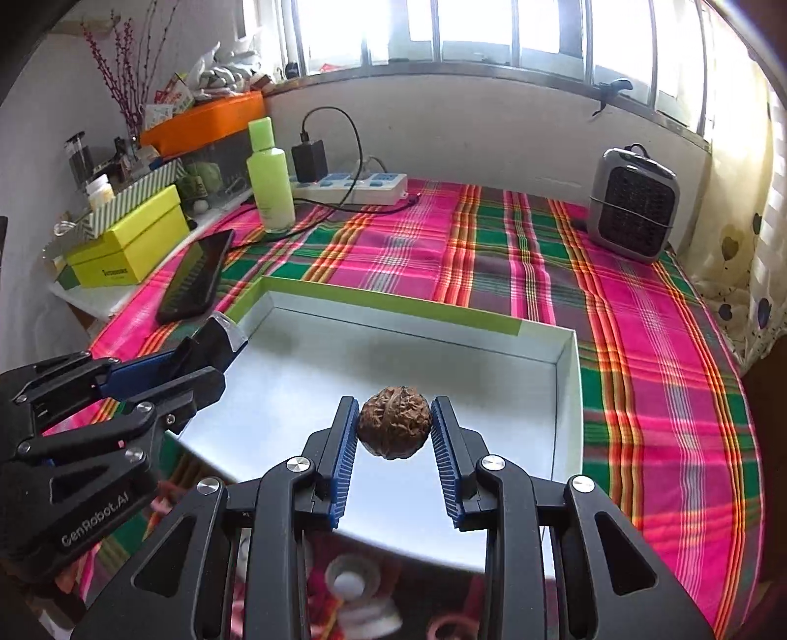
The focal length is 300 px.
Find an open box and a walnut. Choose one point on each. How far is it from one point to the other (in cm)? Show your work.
Open box: at (566, 394), depth ≈ 15.9 cm
Walnut: at (394, 429), depth ≈ 10.4 cm
Difference in the image plane ≈ 10.5 cm
Depth difference = 15.9 − 10.4 = 5.5 cm
Total distance = √(difference in the image plane² + depth difference²) = √(10.5² + 5.5²) = 11.9 cm
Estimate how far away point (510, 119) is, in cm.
41.3
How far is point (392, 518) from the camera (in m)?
0.137
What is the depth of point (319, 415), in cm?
18.2
